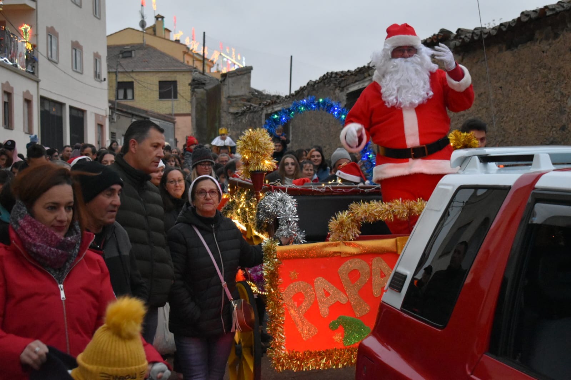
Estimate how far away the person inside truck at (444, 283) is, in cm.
215.4
